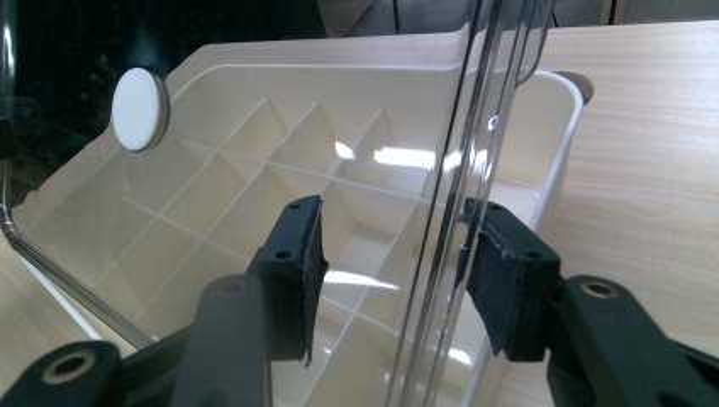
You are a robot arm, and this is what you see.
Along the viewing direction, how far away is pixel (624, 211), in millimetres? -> 195 millimetres
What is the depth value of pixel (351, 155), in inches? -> 8.8 inches
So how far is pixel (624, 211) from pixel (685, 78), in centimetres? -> 11.4 centimetres
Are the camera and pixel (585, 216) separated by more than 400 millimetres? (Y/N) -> N
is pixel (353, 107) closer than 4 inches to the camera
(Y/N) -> N
